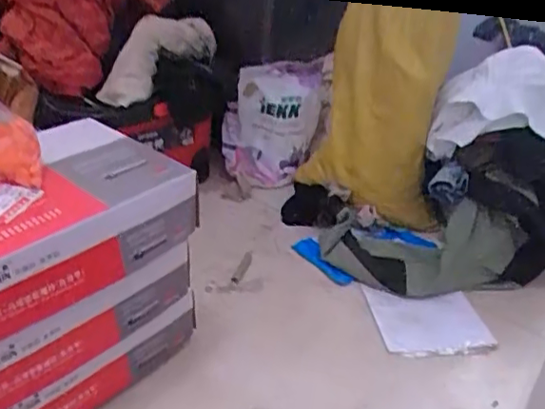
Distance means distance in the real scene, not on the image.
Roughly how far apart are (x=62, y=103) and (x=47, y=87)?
0.140ft

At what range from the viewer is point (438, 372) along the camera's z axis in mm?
1040

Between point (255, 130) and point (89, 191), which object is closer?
point (89, 191)

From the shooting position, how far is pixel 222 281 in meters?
1.130

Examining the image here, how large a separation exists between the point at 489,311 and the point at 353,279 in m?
0.271

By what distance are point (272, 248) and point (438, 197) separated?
0.374 metres

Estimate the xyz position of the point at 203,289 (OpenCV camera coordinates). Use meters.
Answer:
(-0.133, 0.163, 1.116)

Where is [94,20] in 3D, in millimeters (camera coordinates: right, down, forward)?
(-291, -302, 948)

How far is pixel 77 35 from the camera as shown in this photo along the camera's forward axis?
97.0 cm

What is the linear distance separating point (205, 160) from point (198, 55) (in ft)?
0.927

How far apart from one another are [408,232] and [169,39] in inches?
23.94

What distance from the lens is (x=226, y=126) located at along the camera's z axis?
1.153 metres

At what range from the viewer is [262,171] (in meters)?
1.237

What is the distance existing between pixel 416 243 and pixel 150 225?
24.20 inches

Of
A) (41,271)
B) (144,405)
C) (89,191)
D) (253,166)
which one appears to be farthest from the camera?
(253,166)

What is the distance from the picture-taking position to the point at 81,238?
70.4 centimetres

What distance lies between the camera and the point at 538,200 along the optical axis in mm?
1223

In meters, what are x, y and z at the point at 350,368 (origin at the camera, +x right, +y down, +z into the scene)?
(0.135, 0.285, 1.028)

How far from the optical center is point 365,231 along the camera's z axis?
125.4 cm

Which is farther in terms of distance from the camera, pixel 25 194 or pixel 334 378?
pixel 334 378

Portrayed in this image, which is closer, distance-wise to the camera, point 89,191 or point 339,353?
point 89,191

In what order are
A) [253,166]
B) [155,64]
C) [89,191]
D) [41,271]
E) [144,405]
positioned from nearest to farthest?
[41,271] < [89,191] < [144,405] < [155,64] < [253,166]

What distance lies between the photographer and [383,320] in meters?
1.104
